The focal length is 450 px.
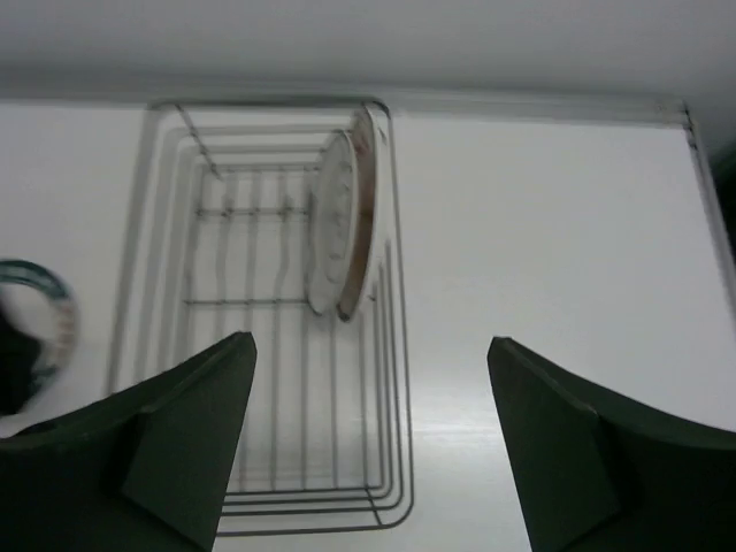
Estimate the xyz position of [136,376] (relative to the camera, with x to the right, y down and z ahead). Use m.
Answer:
(-0.257, 0.102, 0.481)

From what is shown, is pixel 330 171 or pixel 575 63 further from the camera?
pixel 575 63

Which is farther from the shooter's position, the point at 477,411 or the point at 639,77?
the point at 639,77

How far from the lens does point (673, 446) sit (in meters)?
0.060

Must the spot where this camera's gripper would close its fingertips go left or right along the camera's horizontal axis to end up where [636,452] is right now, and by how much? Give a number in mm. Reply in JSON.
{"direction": "right", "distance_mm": 42}

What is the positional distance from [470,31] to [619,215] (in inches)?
11.76

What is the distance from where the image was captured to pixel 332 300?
0.450 m

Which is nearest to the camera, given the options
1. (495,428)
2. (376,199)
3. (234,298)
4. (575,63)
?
(376,199)

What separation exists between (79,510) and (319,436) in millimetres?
424

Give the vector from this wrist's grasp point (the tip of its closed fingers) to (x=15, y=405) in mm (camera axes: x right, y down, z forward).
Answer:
(-266, 71, 184)

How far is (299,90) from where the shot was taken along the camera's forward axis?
621mm

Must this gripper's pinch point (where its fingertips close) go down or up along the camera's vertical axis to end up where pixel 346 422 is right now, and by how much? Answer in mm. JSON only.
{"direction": "down", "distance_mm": 126}

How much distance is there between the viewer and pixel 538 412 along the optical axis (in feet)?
0.345

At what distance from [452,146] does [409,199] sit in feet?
0.325

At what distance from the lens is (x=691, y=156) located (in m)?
0.599

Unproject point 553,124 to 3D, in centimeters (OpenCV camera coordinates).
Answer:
(24.0, -21.3, 61.0)

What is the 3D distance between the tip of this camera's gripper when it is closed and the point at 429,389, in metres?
0.355

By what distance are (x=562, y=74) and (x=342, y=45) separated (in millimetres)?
311

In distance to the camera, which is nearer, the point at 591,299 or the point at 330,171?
the point at 330,171

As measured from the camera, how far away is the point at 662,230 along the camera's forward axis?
559mm

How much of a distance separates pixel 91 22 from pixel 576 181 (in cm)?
63.9

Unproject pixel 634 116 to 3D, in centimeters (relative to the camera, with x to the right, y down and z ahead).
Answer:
(35.9, -23.0, 62.4)

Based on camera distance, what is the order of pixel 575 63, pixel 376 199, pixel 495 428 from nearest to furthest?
pixel 376 199 → pixel 495 428 → pixel 575 63

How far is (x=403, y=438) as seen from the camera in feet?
1.538

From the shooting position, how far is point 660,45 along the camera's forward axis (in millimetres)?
588

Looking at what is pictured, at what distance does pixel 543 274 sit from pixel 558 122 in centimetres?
22.7

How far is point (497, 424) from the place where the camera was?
0.476m
